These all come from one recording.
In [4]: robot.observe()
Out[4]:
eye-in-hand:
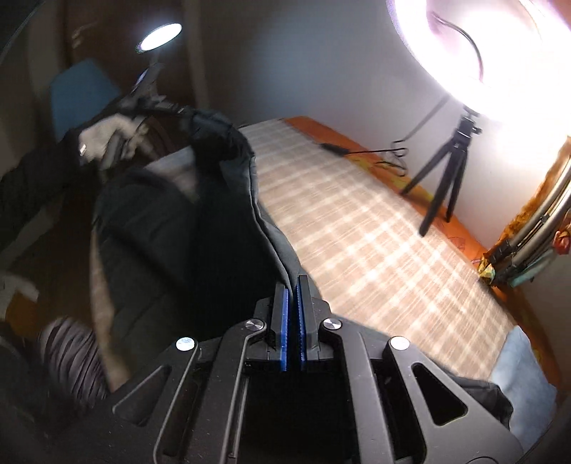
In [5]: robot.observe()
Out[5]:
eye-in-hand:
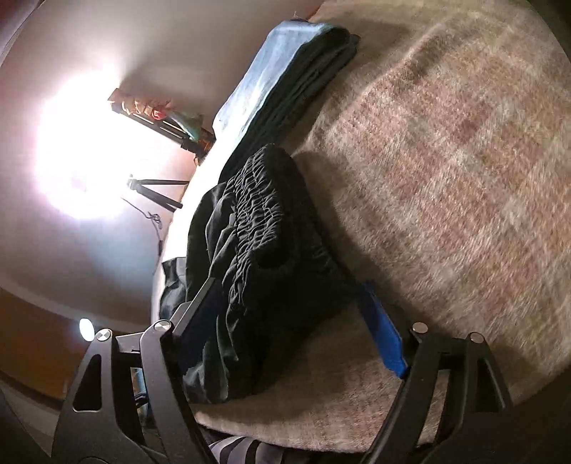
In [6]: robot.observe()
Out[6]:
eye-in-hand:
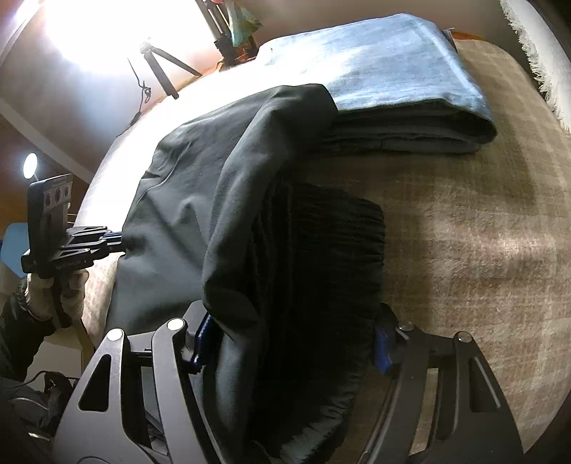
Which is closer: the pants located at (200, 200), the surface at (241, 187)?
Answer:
The surface at (241, 187).
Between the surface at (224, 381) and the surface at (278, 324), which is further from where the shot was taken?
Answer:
The surface at (278, 324).
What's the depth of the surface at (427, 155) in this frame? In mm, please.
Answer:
~110mm.
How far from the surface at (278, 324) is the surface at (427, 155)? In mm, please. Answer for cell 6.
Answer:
~131mm.
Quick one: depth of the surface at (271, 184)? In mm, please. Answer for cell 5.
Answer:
~139mm.
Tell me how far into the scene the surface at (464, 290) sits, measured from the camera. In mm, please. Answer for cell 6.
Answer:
~78mm.
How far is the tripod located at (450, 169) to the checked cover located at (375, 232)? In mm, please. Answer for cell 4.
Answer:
~165mm.
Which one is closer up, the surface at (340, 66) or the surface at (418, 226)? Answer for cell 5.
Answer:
The surface at (418, 226).
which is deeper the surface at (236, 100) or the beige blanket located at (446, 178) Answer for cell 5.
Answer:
The surface at (236, 100).
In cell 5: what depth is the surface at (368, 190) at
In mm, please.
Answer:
~124mm.
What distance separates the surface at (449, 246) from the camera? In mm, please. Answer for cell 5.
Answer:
~80mm.
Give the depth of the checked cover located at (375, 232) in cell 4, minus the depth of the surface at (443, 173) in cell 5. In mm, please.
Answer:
232mm.
